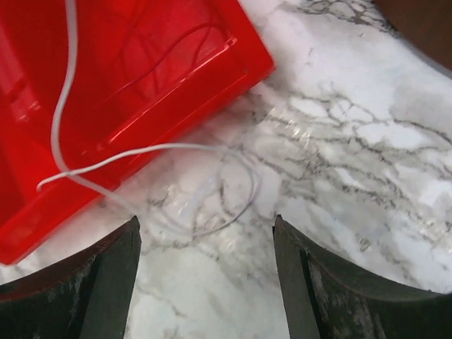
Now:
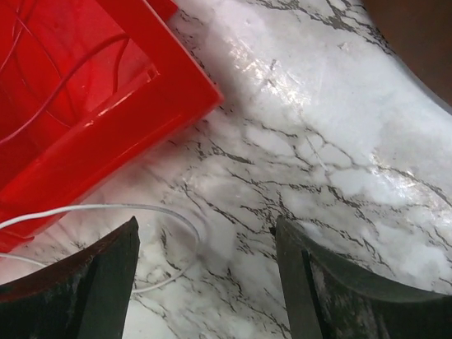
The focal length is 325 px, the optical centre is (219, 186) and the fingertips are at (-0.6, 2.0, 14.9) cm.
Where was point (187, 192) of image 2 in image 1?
[242, 151]
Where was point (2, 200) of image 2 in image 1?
[110, 141]
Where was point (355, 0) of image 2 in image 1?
[370, 4]
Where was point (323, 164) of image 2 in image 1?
[351, 121]
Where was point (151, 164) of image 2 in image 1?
[215, 131]
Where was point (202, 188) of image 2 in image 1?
[254, 147]
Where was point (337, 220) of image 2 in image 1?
[364, 165]
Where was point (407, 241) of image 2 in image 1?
[421, 177]
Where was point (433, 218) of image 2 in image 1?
[442, 157]
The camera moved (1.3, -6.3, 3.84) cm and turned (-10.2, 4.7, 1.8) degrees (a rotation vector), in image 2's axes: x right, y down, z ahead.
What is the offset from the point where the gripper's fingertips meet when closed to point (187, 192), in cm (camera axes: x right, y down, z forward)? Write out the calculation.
Match in image 1: (242, 151)
Lens distortion: small
Without the rotation = (242, 151) rotated by (10.2, -4.7, -1.8) degrees = (214, 90)
Parallax in y = 90 - 192 = -102 px
Pixels from centre = 90 - 186 = -96 px
Depth = (focal length × move down - pixels from centre × move ahead) / parallax = (325 × (-6.3) - (-96) × 3.84) / (-102) = (-2047.5 - (-368.64)) / (-102) = -1678.86 / (-102) = 16.5 cm
Right of the camera = (x - centre x) × depth / focal length = (187 - 219) × 16.5 / 325 = -1.6 cm
Down from the camera = (y - centre y) × depth / focal length = (192 - 186) × 16.5 / 325 = 0.3 cm
Offset = (right, down, depth) - fingertips = (-1.6, 0.3, 16.5) - (-0.6, 2.0, 14.9) = (-1.0, -1.7, 1.6) cm
Between the fingers? no
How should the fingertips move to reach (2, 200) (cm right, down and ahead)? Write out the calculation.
Match in image 1: (110, 141)
Lens distortion: small
Without the rotation = (110, 141) rotated by (10.2, -4.7, -1.8) degrees = (72, 82)
Parallax in y = 82 - 200 = -118 px
Pixels from centre = 82 - 186 = -104 px
Depth = (focal length × move down - pixels from centre × move ahead) / parallax = (325 × (-6.3) - (-104) × 3.84) / (-118) = (-2047.5 - (-399.36)) / (-118) = -1648.14 / (-118) = 14.0 cm
Right of the camera ≈ -9.5 cm
Down from the camera ≈ 0.6 cm
Offset = (right, down, depth) - fingertips = (-9.5, 0.6, 14.0) - (-0.6, 2.0, 14.9) = (-8.9, -1.4, -0.9) cm
Between the fingers? no
